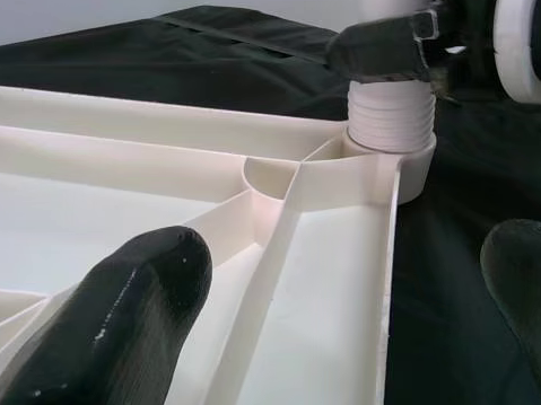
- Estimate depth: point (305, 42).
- About 21.2 inches
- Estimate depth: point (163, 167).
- About 10.1 inches
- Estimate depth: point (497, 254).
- About 3.7 inches
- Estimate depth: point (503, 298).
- About 3.6 inches
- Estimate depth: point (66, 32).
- About 23.1 inches
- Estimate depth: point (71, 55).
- About 20.2 inches
